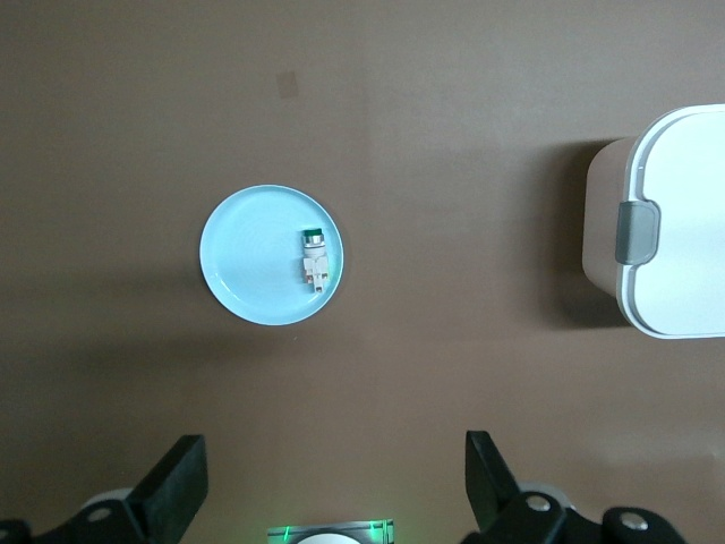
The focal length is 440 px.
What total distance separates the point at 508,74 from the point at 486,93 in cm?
3.5

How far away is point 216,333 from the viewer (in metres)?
0.606

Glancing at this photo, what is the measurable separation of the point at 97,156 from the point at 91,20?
0.511 feet

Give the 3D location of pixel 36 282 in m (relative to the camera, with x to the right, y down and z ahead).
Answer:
(-0.440, 0.008, 0.581)

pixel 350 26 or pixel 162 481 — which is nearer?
pixel 162 481

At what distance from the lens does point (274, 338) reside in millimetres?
610

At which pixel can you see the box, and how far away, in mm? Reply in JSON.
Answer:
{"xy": [662, 222], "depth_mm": 438}

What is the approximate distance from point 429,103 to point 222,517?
67.3 cm

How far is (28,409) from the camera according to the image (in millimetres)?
620

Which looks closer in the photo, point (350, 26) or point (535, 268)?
point (350, 26)

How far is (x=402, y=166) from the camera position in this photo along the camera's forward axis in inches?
22.25

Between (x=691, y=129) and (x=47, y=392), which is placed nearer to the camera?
(x=691, y=129)

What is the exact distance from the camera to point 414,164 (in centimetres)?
56.5

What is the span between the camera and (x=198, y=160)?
0.555 meters

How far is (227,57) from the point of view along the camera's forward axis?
1.735 feet

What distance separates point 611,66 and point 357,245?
0.391m

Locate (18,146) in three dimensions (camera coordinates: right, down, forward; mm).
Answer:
(-434, -162, 543)

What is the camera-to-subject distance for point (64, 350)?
603mm
